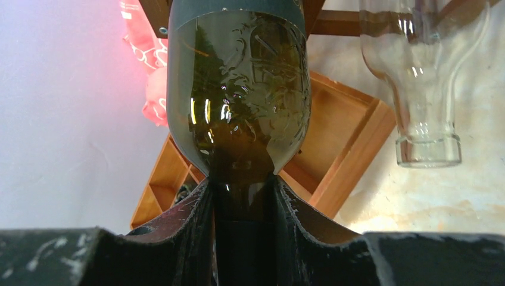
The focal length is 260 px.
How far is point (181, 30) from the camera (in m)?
0.114
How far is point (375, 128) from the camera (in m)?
0.199
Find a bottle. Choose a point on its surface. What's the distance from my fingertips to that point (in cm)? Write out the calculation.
Where the fingertips would meet: at (245, 180), depth ≈ 14.9 cm
Bottle: at (239, 93), depth ≈ 10.4 cm
Ahead = object depth - fingertip depth = 10.4 - 14.9 = -4.5 cm
Right of the fingertips ≈ -0.2 cm
Down from the fingertips ≈ -4.1 cm
Total distance = √(ahead² + right² + down²) = √((-4.5)² + (-0.2)² + (-4.1)²) = 6.1 cm
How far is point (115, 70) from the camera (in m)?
0.424
